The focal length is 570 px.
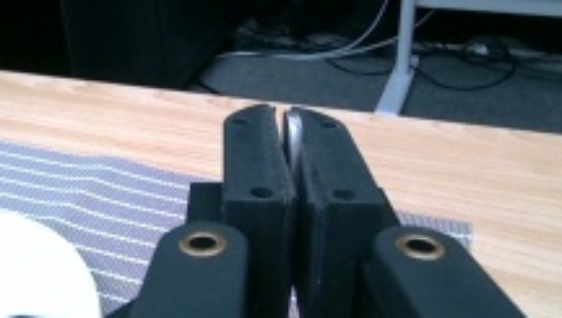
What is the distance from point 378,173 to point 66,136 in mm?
218

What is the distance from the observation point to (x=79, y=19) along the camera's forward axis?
1.445 m

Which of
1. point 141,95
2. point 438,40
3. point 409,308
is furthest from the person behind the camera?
point 438,40

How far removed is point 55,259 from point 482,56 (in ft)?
5.977

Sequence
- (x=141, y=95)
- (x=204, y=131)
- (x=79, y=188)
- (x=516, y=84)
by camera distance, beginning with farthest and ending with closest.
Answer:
(x=516, y=84)
(x=141, y=95)
(x=204, y=131)
(x=79, y=188)

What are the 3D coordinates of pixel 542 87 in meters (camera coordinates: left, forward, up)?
(-0.751, 1.693, 0.211)

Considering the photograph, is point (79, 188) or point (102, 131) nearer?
point (79, 188)

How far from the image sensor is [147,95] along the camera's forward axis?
0.442 metres

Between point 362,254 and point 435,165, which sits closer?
point 362,254

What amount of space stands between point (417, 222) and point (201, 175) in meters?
0.130

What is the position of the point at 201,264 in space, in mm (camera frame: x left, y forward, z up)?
(9, 66, -12)

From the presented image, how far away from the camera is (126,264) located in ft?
0.949

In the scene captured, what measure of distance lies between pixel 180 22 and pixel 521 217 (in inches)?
54.86

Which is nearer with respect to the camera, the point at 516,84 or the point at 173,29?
the point at 173,29

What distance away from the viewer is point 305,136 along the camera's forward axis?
0.095m

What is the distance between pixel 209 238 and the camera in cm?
7.1

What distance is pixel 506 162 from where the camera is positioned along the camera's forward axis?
35.4cm

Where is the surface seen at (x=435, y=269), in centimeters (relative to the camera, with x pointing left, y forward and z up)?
(-1.8, 6.9, -1.3)

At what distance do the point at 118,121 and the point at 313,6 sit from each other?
1681 millimetres

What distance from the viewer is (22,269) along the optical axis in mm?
274

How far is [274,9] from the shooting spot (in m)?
2.081

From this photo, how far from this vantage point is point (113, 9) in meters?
1.448

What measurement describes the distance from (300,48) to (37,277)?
5.889ft
